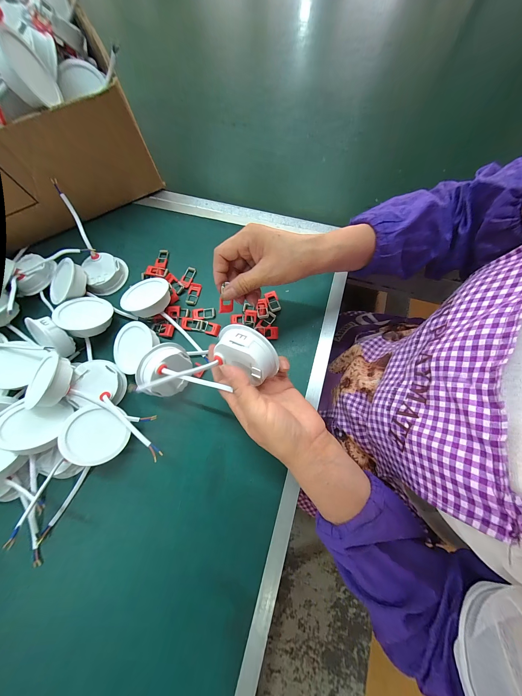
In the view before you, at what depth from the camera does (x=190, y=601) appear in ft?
0.896

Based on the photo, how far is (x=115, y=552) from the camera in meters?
0.293

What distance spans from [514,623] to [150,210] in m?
0.631

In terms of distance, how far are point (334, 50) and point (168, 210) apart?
713mm

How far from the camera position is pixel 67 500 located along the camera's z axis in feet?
0.976

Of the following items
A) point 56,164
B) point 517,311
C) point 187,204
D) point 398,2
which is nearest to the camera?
point 517,311

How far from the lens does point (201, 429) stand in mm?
321

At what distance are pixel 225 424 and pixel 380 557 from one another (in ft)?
0.680

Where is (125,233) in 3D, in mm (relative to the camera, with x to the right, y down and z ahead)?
(-244, -205, 421)

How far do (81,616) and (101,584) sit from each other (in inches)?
1.48

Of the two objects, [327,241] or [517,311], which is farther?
[327,241]

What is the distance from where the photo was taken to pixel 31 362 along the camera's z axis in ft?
1.084

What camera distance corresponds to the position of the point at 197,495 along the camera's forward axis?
303 mm

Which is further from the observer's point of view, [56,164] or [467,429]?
[56,164]

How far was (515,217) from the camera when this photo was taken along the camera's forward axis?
0.227m

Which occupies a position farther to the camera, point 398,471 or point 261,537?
point 261,537

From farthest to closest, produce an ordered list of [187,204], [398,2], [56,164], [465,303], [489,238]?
[398,2] > [187,204] > [56,164] > [489,238] > [465,303]

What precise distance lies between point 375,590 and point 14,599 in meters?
0.404

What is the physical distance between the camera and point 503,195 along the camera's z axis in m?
0.225

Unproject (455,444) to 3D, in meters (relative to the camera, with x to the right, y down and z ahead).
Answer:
(0.153, 0.076, 0.184)

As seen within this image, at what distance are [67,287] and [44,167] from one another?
16.7 centimetres

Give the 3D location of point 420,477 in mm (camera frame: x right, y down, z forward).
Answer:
(141, 114, 207)

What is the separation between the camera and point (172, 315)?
36.5cm
